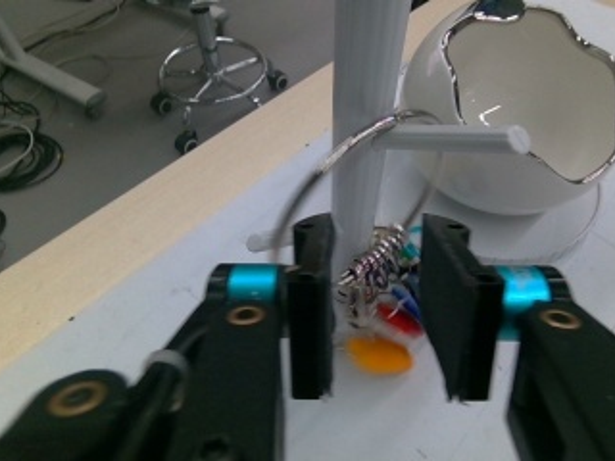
range the spot at pixel x=70, y=60 to the orange tag at x=377, y=354 (inches):
65
Euclidean the spot at pixel x=143, y=254–the side peg at x=452, y=141 (inches):
9
the spot at pixel x=614, y=114 observed depth (inches):
9
the side peg at x=452, y=141 camera depth (inches):
4
